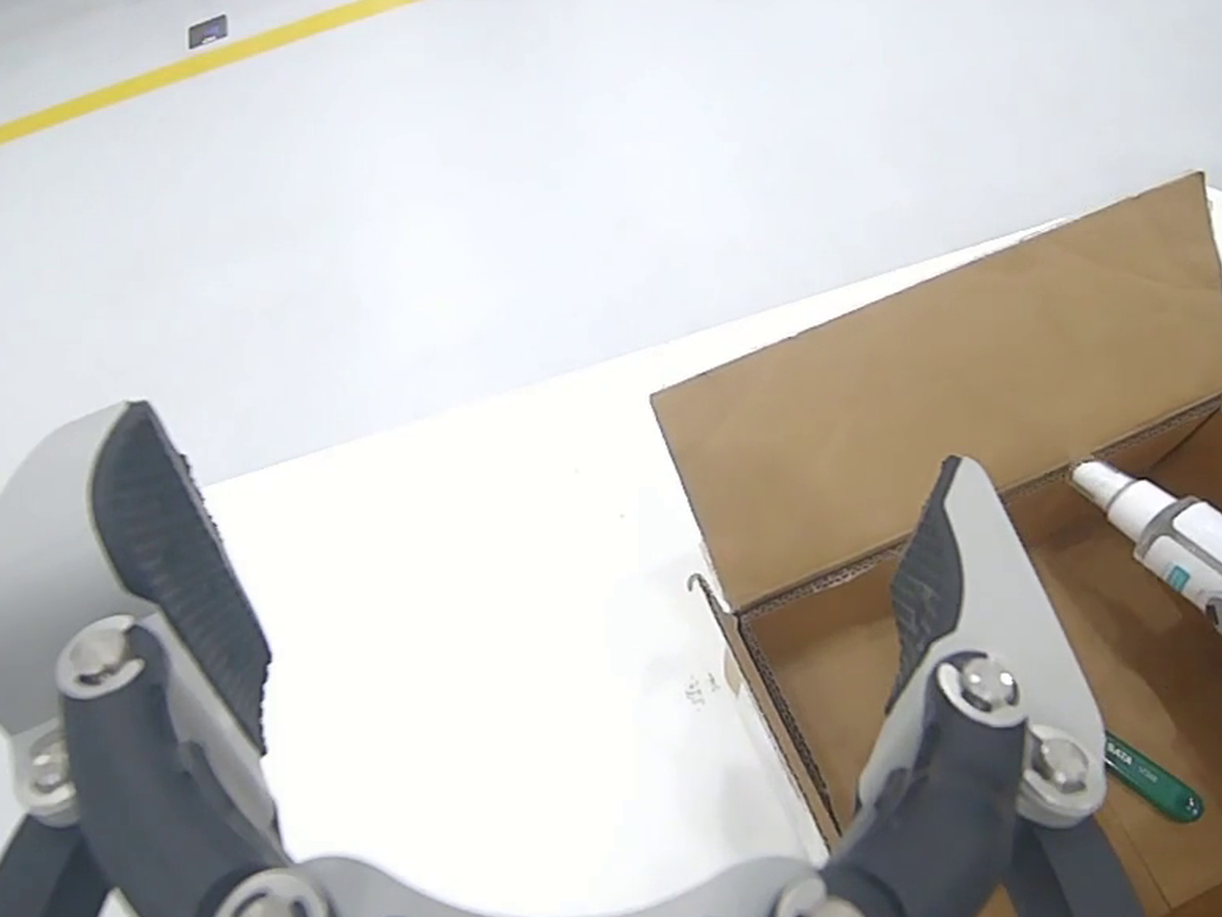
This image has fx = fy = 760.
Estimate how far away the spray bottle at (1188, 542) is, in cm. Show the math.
Physical size ≈ 4.1 cm
Opposite edges: (1163, 579), (1214, 508)
Size in the image = sqrt((1214 - 1163)^2 + (579 - 508)^2) = 87 px
Distance = focal length * physical size / size in the image = 760 * 4.1 / 87 = 35.8 cm
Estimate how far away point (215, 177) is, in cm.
180.3
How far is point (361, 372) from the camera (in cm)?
147.0
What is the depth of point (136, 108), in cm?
198.8
